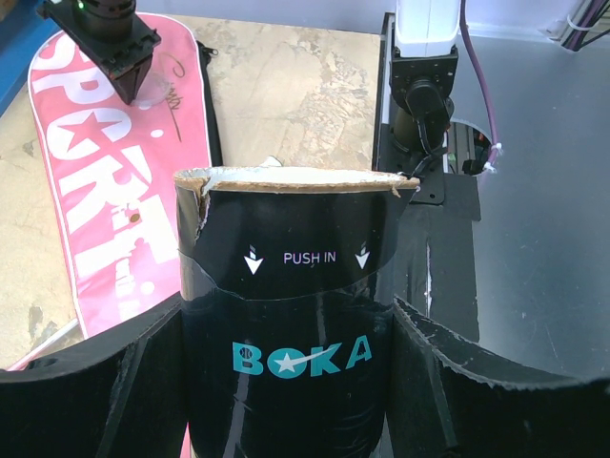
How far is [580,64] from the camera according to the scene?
0.574 meters

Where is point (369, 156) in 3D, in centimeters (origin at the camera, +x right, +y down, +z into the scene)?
(7.6, -9.8, 48.6)

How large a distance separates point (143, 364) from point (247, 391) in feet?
0.090

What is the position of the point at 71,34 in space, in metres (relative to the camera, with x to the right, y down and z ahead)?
(-0.250, -0.205, 0.383)

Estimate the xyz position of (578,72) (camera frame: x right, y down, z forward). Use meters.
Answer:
(0.410, -0.246, 0.564)

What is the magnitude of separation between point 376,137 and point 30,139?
1.526 feet

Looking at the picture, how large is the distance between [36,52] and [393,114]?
0.526 m

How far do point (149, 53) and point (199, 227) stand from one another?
423 mm

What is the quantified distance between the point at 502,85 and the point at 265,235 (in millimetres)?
590

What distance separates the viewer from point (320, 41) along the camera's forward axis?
607 millimetres

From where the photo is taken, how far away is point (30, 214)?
1.423 ft

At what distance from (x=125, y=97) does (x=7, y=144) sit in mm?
174

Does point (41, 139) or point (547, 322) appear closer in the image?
point (547, 322)

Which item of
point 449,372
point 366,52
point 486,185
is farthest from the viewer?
point 366,52

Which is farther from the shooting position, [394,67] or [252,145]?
[252,145]

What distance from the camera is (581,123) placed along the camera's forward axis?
20.10 inches

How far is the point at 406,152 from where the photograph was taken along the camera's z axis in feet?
1.529

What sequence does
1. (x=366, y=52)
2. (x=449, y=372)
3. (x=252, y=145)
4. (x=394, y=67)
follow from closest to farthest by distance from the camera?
(x=449, y=372) < (x=394, y=67) < (x=252, y=145) < (x=366, y=52)

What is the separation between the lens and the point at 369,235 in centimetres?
9.3

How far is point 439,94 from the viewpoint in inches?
14.52

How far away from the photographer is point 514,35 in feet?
1.996

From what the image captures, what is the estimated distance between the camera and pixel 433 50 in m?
0.344

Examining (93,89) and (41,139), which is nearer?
(41,139)
